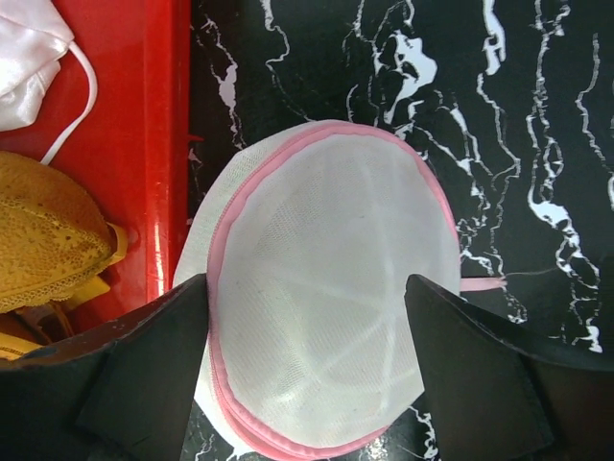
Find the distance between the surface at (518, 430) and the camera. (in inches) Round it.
3 in
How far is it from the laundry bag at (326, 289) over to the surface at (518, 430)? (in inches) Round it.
4 in
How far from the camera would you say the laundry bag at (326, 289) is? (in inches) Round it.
6 in
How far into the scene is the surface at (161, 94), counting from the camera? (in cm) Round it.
18 cm
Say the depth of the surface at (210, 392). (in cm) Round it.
15 cm
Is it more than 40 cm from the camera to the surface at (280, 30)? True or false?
False
